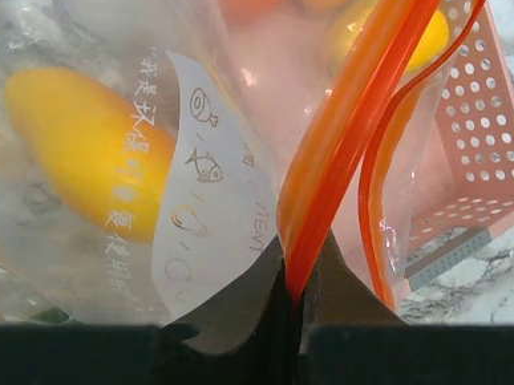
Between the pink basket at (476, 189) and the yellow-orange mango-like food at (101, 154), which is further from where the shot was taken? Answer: pink basket
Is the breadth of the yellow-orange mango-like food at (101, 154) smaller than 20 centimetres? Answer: yes
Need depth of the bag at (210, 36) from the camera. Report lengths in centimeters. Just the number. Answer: 34.2
